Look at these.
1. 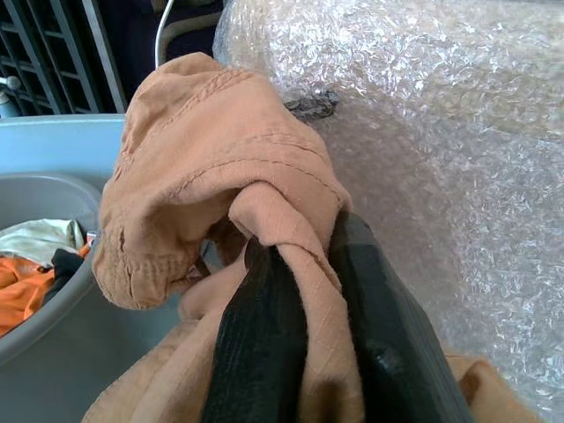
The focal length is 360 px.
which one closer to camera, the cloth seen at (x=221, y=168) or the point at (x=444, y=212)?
cloth seen at (x=221, y=168)
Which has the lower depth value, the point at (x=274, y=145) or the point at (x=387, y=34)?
point at (x=274, y=145)
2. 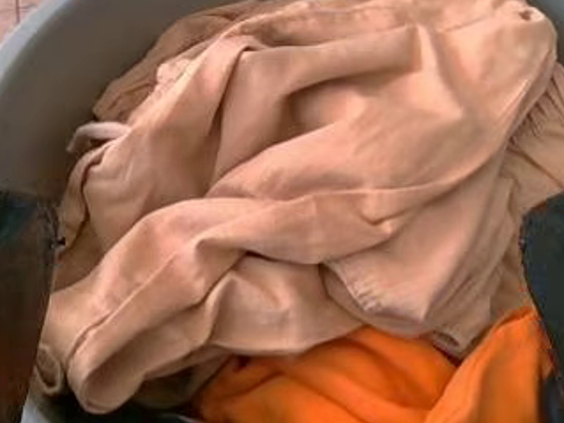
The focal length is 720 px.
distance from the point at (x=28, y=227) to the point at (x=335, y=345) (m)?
0.202
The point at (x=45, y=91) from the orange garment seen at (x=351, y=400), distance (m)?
0.187
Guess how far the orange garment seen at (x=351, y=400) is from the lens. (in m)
0.267
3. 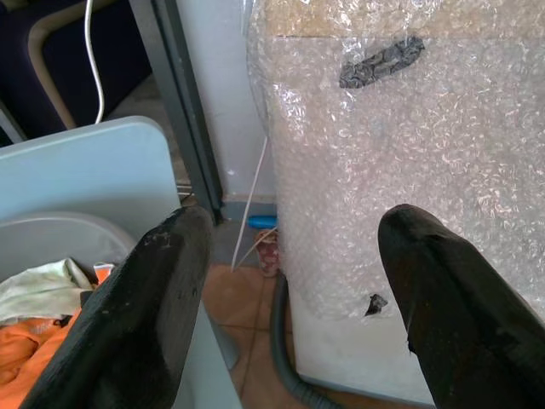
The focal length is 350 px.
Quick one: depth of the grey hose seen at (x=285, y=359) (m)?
0.843
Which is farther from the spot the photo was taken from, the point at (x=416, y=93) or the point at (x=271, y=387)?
point at (x=271, y=387)
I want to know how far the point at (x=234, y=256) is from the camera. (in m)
1.038
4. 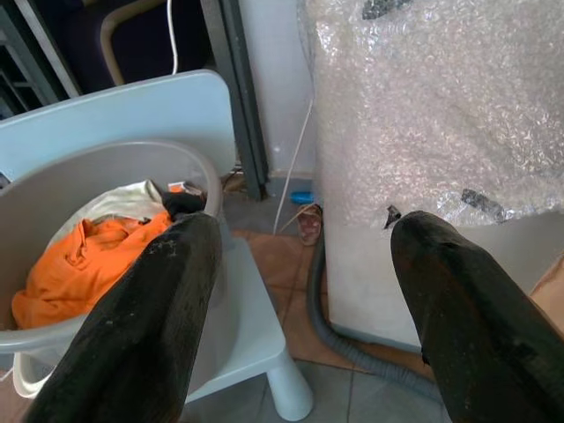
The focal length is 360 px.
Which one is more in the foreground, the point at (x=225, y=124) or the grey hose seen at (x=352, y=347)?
point at (x=225, y=124)
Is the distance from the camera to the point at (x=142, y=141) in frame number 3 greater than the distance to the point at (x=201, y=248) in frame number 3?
Yes.
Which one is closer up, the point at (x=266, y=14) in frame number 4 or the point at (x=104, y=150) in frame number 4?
point at (x=104, y=150) in frame number 4
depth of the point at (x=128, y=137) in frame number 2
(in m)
0.278
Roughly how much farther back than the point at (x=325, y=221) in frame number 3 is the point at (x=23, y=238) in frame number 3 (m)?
0.099
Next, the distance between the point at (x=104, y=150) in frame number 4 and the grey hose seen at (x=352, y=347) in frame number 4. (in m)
0.689
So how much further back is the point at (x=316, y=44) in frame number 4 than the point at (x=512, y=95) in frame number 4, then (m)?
0.055
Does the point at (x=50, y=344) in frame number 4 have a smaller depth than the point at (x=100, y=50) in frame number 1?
Yes.
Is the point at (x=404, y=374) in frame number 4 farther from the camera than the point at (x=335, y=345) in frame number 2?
Yes.
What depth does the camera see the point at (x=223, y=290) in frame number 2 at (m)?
0.251
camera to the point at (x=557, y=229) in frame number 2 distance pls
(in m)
0.095
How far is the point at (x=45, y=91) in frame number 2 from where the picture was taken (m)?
0.317
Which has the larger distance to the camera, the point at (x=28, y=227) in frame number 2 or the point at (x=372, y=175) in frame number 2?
point at (x=372, y=175) in frame number 2
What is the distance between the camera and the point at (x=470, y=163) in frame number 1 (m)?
0.181
